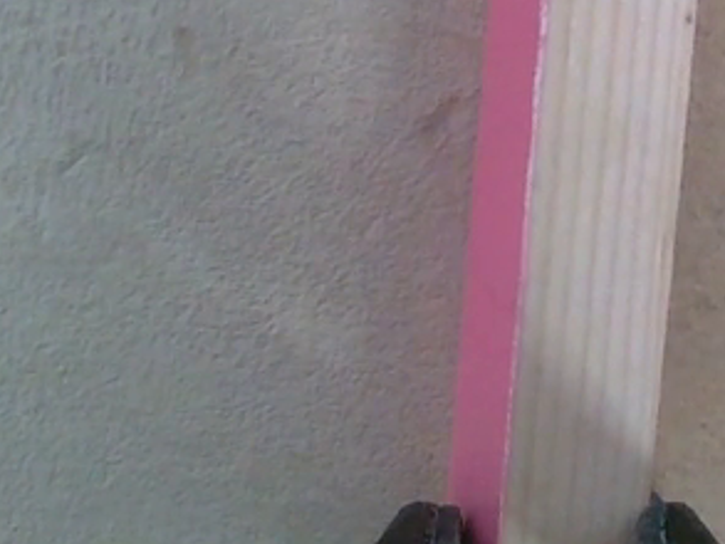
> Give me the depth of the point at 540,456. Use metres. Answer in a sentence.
The distance from the camera to the point at 540,456 is 0.081 metres.
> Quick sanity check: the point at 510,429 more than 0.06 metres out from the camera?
yes
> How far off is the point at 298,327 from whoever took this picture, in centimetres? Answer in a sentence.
The camera is separated from the point at 298,327 by 9.8 centimetres.
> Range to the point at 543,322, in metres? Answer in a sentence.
The point at 543,322 sits 0.080 metres from the camera.
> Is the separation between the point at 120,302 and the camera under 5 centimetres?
no
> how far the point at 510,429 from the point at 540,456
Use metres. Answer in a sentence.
The distance from the point at 510,429 to the point at 540,456 is 0.004 metres.
